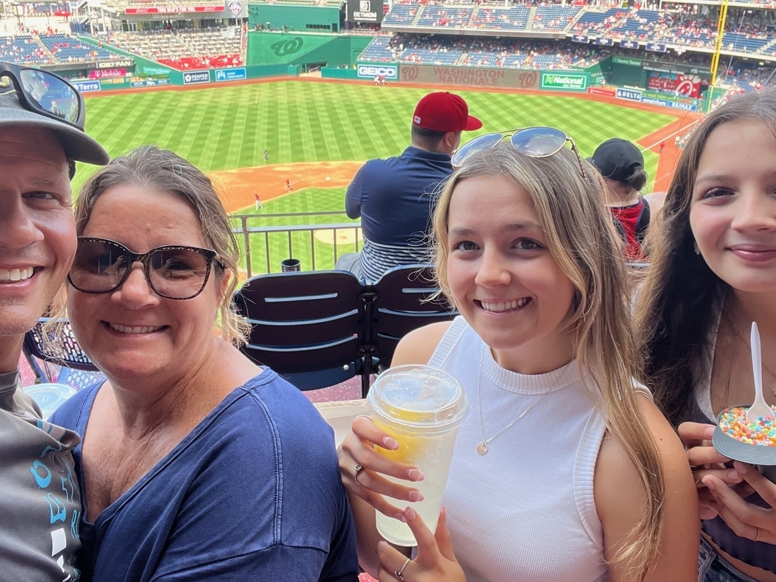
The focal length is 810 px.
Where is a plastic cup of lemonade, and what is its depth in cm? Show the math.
Position in the image: (418, 436)
Edges: (413, 545), (420, 365)
Apparent span = sqrt((420 - 413)^2 + (545 - 365)^2) = 180 px
Actual span ≈ 15.7 cm
Distance = focal length * actual span / apparent span = 810 * 15.7 / 180 = 70.7 cm
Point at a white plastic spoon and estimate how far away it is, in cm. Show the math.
Position in the image: (757, 371)
Edges: (755, 322), (759, 418)
Apparent span = sqrt((759 - 755)^2 + (418 - 322)^2) = 96 px
Actual span ≈ 9.3 cm
Distance = focal length * actual span / apparent span = 810 * 9.3 / 96 = 78.5 cm
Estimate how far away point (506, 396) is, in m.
0.804
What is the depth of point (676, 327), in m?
0.934
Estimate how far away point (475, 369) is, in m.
0.846
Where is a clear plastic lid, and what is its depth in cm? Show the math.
Position in the image: (419, 397)
Edges: (370, 390), (467, 404)
Apparent span = sqrt((467 - 370)^2 + (404 - 390)^2) = 98 px
Actual span ≈ 8.7 cm
Distance = focal length * actual span / apparent span = 810 * 8.7 / 98 = 71.9 cm
